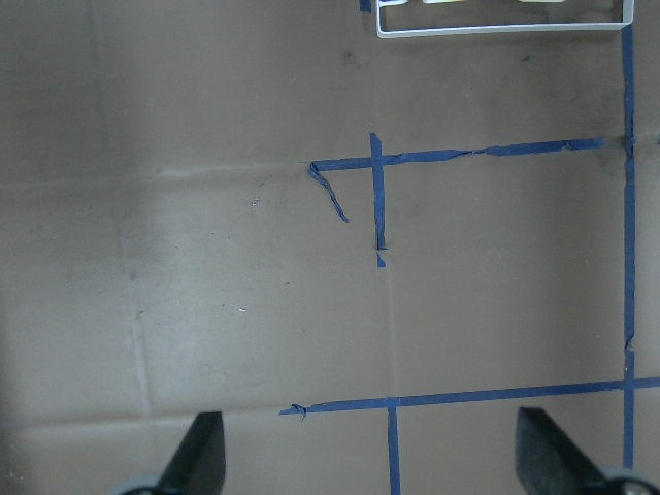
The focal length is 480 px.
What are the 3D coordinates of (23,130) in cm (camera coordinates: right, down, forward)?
(-29.2, -11.1, 45.2)

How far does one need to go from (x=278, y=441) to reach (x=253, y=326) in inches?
4.88

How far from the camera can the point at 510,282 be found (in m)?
0.469

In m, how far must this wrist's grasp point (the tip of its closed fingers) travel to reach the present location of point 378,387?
0.335

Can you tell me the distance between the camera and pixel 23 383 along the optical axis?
484 millimetres

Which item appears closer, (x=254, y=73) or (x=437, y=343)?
(x=254, y=73)

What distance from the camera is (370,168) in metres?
0.456

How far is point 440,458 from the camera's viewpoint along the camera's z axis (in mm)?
492

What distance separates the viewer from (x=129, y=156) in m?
0.455

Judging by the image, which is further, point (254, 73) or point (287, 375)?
point (287, 375)

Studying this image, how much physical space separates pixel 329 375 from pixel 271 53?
31.5 centimetres

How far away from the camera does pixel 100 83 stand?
0.446m

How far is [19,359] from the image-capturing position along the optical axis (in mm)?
481

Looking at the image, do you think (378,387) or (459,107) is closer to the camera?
(459,107)

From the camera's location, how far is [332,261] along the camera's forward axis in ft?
1.531

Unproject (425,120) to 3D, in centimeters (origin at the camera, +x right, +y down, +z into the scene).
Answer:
(8.7, -11.9, 45.0)

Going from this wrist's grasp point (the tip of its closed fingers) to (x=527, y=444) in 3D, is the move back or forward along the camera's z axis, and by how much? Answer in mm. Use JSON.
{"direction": "back", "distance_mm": 23}

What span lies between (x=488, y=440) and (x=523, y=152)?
29.0 centimetres

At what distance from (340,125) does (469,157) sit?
0.126 metres

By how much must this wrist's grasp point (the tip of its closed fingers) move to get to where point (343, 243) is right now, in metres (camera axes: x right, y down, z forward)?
(0.000, -0.061, 0.304)

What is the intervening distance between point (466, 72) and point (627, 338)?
306 millimetres

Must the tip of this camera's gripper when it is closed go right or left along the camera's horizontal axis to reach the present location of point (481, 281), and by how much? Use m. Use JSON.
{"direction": "right", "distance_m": 0.134}

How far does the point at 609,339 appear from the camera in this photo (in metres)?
0.476

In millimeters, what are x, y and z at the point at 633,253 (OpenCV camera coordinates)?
(293, 5, 465)

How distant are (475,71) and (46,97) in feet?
1.316
